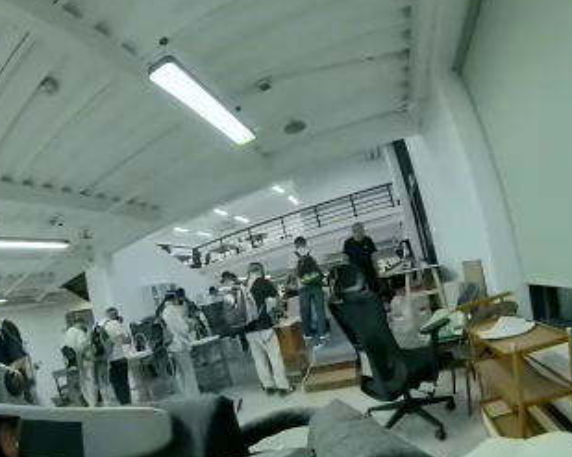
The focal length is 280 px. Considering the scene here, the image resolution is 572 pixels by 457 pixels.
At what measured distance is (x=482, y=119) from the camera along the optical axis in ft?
6.060

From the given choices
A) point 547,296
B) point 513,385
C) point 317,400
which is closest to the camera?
point 513,385

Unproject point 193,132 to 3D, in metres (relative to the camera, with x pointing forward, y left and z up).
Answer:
(2.843, 0.910, 0.966)

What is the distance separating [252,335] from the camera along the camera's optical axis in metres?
3.012

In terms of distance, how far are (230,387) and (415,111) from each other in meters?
4.082

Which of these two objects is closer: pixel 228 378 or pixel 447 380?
pixel 447 380

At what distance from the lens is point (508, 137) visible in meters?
1.523

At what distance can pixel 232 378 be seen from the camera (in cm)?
359.2

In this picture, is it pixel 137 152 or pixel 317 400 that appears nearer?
pixel 317 400

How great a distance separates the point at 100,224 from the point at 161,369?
219.3 centimetres

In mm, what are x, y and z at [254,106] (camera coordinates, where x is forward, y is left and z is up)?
(2688, 303, 1143)

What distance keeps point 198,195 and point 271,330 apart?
2.103 metres

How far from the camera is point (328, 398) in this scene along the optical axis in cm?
226.3

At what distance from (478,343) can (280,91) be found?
253.8 cm

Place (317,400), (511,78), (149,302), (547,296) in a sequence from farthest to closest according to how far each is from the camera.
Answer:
(149,302) > (317,400) > (547,296) > (511,78)

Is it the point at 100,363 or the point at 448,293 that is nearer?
the point at 448,293

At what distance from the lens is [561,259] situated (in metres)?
1.118

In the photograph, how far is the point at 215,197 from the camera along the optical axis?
12.690 feet

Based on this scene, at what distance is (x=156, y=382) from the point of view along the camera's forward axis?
3797 mm

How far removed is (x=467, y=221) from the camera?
7.126 ft

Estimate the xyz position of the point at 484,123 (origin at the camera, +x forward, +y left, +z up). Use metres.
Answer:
(1.835, -1.420, 0.877)

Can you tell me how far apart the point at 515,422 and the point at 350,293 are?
3.949 ft

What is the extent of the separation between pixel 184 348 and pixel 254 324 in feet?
3.407
